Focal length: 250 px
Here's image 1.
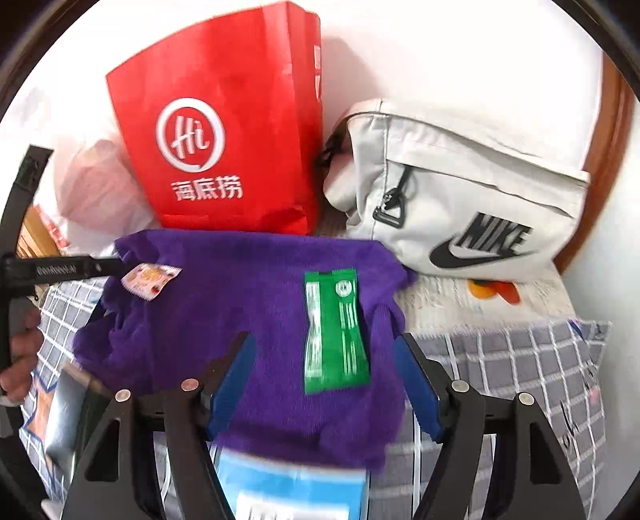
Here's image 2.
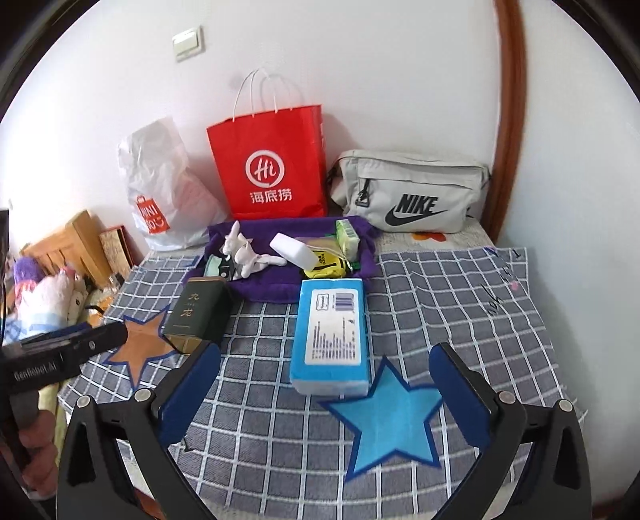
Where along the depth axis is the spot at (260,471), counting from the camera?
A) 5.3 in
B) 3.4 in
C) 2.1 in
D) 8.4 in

D)

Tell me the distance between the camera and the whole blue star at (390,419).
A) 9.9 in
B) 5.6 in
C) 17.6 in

A)

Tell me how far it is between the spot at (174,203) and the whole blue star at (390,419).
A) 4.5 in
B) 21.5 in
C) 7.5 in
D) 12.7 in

B)

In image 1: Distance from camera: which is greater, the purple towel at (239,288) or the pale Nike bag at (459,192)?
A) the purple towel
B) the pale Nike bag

A)

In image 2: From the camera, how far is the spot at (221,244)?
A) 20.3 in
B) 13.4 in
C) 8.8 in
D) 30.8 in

A)

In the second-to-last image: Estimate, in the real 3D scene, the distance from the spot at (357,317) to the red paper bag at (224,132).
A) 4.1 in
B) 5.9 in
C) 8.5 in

C)

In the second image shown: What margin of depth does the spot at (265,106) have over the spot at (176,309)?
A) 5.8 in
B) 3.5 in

A)

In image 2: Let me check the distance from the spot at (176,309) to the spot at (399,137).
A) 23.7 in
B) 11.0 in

A)

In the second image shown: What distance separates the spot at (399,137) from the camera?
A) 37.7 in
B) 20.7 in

B)

